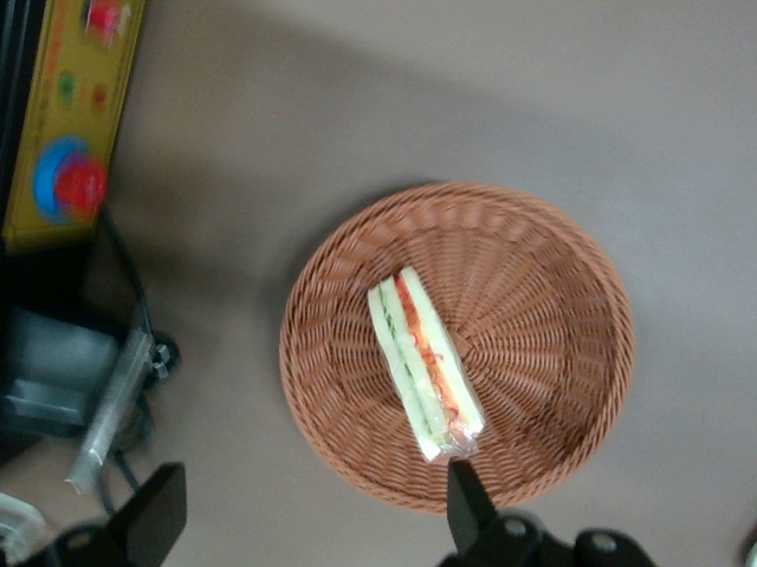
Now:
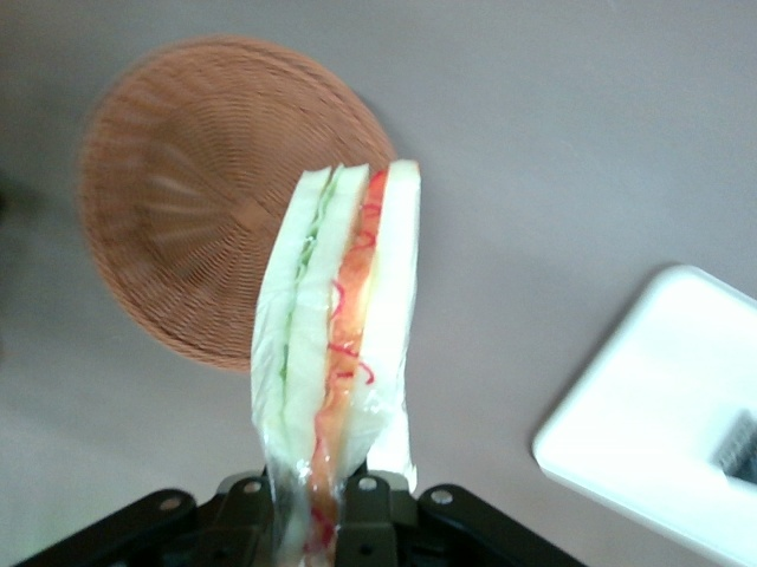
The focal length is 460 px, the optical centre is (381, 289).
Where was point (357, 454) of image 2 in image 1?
moved
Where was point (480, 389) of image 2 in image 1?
[680, 507]
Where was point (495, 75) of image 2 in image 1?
[695, 194]
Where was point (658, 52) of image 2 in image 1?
out of view
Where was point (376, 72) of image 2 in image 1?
[575, 199]
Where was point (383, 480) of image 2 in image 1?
on the gripper
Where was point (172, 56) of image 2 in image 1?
[396, 206]
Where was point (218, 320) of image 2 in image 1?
[407, 457]
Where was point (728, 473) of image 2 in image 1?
out of view
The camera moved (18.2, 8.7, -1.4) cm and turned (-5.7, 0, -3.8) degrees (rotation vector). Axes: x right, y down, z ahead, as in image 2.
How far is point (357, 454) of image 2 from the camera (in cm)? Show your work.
In image 1: it moved, so can't triangulate
Depth ≈ 13.0 cm
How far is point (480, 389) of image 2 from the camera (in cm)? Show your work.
In image 1: (680, 507)
Lens distortion: small
Corrected for the turn = (680, 507) rotated by (5.7, 0, 3.8) degrees = (654, 472)
Parallax in x = 654 - 480 = 174 px
Pixels from centre = 654 - 381 = 273 px
Depth = (focal length × move right - pixels from centre × move ahead) / parallax = (460 × 18.2 - 273 × (-1.4)) / 174 = (8372 - (-382.2)) / 174 = 8754.2 / 174 = 50.3 cm
